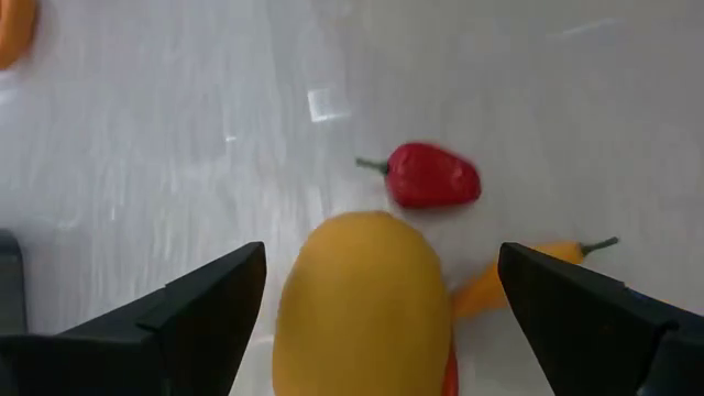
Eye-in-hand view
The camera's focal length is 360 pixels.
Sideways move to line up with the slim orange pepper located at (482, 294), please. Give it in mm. Right by 37 mm.
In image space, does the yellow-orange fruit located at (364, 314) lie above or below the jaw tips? Below.
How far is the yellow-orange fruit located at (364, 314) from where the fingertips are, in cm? ~2.0 cm.
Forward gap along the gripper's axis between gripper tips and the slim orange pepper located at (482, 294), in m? ~0.016 m.
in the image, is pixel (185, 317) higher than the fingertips No.
